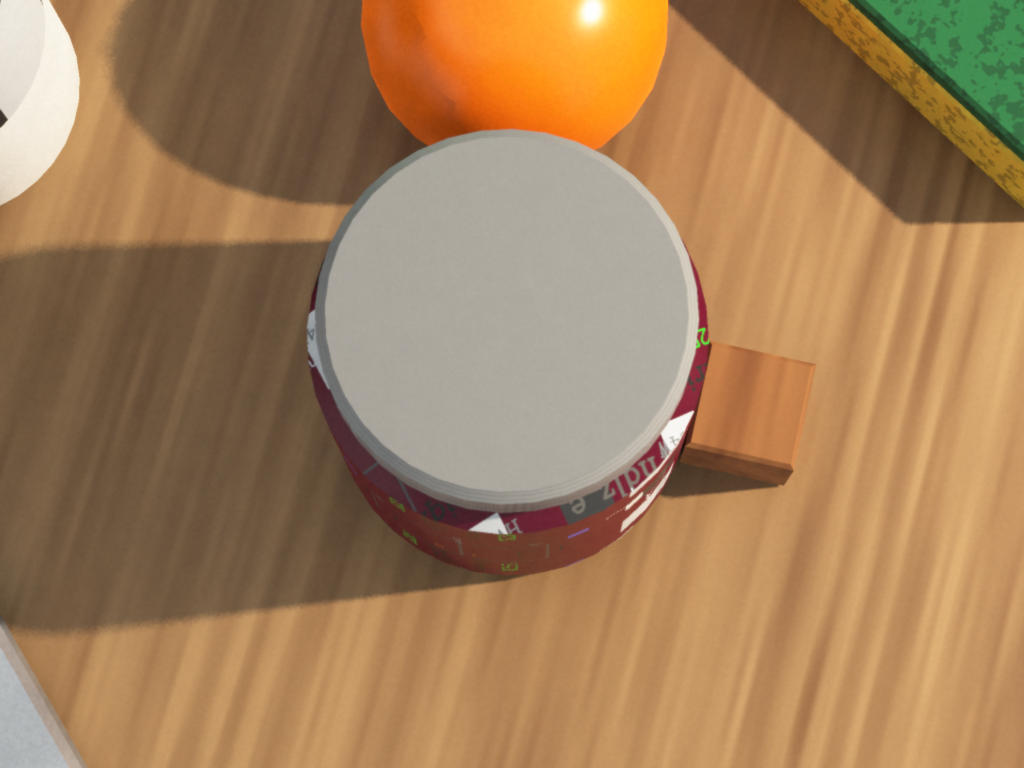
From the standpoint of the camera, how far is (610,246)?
452 millimetres

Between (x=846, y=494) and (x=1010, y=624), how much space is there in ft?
0.147

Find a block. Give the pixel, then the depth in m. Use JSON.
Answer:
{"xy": [749, 414], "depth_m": 0.519}

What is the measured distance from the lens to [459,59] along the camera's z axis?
1.645 feet

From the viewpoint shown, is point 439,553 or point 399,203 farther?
point 439,553

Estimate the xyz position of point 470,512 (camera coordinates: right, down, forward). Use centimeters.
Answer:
(-0.8, 2.4, 46.1)

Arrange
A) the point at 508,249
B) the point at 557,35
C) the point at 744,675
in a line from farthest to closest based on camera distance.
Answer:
the point at 744,675
the point at 557,35
the point at 508,249

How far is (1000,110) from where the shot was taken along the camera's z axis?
52.5 centimetres

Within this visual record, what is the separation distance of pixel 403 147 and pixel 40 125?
0.263ft

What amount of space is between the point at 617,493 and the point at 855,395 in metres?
0.100

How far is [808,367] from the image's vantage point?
0.521 m

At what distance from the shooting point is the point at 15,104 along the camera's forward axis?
0.513 m

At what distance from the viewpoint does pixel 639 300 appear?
1.478 ft

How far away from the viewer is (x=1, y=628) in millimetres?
525

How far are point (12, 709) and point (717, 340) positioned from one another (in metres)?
0.171

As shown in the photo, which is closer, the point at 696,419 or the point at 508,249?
the point at 508,249

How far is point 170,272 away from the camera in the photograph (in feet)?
1.805

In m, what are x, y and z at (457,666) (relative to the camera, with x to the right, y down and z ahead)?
(-0.012, 0.061, 0.533)
